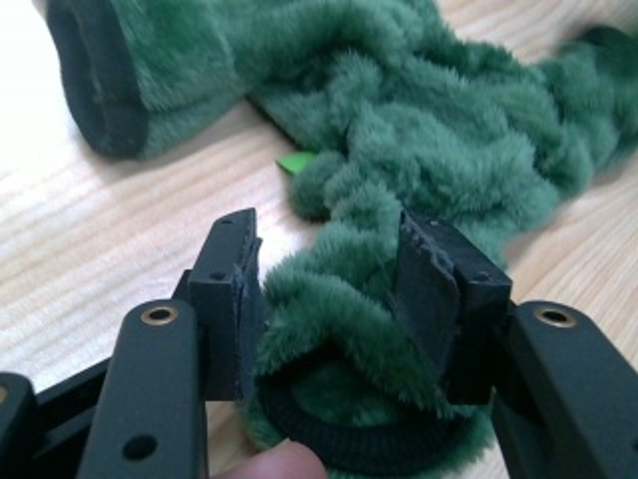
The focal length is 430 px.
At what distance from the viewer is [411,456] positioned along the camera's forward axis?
87 millimetres

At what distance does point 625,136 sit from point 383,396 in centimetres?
17.5

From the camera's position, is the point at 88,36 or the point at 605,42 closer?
the point at 88,36

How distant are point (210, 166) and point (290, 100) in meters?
0.040

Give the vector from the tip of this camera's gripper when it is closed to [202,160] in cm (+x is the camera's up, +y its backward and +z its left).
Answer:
(3.3, -2.5, 3.9)

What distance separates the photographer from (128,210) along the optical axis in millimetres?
120

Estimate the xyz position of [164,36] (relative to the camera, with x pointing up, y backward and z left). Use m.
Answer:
(0.059, -0.123, 0.045)

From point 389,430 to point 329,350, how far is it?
21 mm

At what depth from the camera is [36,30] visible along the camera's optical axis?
14.9 centimetres

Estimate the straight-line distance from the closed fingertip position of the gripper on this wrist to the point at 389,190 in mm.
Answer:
29

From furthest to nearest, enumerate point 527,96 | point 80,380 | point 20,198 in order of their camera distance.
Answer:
point 527,96 > point 20,198 > point 80,380

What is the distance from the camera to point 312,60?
0.157 m

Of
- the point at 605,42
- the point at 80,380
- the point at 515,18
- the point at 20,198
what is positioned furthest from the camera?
the point at 515,18

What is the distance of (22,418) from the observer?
51mm

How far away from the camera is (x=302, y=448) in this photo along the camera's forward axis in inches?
3.21

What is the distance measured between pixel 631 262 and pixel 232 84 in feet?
0.533

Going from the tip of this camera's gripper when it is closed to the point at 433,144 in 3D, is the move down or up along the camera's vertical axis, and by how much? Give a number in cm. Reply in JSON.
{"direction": "up", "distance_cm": 3.8}

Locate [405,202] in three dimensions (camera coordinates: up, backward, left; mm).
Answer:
(10, -123, -24)

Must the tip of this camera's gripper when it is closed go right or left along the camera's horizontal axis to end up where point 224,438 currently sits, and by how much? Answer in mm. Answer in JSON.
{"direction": "left", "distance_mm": 20}

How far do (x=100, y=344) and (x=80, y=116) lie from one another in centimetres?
7.1

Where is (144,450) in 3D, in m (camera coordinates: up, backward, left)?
(-0.024, -0.047, 0.020)

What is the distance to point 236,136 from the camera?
14.9 cm

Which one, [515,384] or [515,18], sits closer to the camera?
[515,384]

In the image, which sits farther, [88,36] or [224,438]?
[88,36]

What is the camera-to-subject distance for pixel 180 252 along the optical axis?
118mm

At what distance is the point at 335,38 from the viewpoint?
154 millimetres

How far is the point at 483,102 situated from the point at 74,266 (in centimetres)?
14.1
